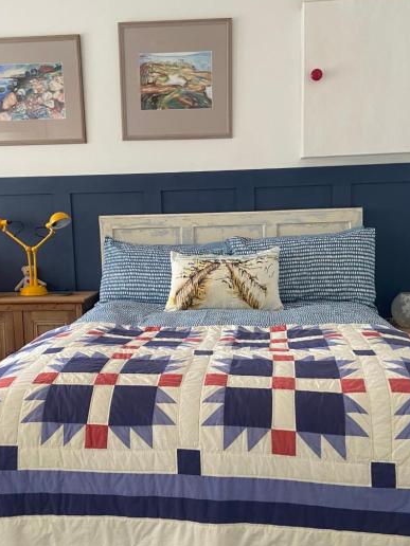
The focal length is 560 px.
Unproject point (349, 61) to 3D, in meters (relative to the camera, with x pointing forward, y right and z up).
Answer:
(3.12, 0.78, 1.15)

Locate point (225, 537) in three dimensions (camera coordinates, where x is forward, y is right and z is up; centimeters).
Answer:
(140, 5, -67)

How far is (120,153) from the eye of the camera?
3.47m

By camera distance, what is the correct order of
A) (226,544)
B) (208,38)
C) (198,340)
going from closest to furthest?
(226,544)
(198,340)
(208,38)

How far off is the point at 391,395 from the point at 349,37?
2.28m

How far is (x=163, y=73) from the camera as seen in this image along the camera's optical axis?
3.38 meters

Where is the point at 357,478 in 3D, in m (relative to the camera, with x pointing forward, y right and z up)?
(1.40, 0.38, -0.52)

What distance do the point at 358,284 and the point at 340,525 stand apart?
1.65 m

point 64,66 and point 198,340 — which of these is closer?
point 198,340

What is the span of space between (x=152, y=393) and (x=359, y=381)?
580 mm

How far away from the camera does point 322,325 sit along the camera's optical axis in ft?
7.25

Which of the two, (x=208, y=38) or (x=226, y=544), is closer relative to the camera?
(x=226, y=544)

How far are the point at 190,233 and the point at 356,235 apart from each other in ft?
3.27

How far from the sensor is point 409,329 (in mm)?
3076

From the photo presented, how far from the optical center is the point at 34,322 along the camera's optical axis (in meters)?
3.19

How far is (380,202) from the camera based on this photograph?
338cm

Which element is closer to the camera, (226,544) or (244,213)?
(226,544)

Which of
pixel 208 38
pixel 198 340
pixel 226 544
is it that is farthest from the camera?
pixel 208 38

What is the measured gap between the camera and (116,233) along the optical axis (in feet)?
11.4

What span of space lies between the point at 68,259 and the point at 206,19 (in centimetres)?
165

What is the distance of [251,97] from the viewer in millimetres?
3367

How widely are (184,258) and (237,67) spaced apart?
4.17 ft

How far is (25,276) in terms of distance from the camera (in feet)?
11.4
